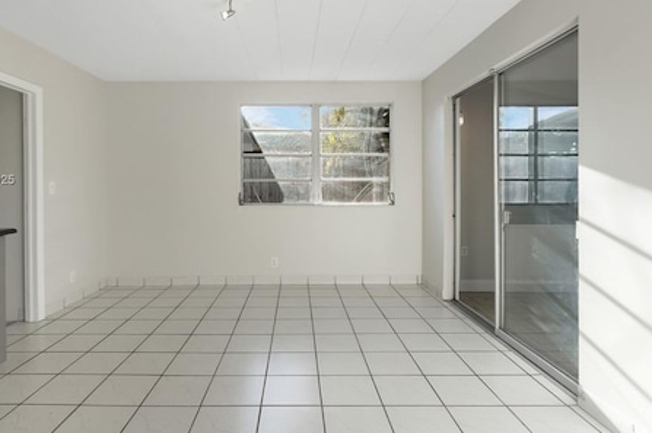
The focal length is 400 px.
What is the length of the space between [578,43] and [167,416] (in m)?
3.27

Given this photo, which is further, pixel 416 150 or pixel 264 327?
pixel 416 150

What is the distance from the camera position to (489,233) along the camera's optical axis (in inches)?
186

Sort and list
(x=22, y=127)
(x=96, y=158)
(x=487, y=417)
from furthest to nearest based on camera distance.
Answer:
(x=96, y=158), (x=22, y=127), (x=487, y=417)

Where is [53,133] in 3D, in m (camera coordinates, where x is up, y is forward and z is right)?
(0.87, 3.92, -2.85)

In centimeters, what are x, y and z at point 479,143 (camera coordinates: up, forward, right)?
(85, 471, 173)

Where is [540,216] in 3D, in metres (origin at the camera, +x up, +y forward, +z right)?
(0.02, 3.05, 1.53)

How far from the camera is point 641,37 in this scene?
1.99m

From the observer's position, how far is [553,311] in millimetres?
2982

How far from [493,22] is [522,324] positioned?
246 centimetres

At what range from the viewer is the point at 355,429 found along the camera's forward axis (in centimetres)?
231

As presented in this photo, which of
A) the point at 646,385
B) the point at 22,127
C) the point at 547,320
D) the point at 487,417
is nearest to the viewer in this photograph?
the point at 646,385

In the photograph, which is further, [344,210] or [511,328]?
[344,210]

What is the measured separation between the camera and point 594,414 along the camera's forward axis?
2496mm

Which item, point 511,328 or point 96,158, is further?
point 96,158

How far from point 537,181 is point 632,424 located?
152 cm

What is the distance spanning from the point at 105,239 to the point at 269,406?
145 inches

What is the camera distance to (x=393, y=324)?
13.0ft

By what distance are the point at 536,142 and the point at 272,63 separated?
109 inches

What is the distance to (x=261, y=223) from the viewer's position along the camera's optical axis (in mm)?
5274

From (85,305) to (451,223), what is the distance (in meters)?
4.17

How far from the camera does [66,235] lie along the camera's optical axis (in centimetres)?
423

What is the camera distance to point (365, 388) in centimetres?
275
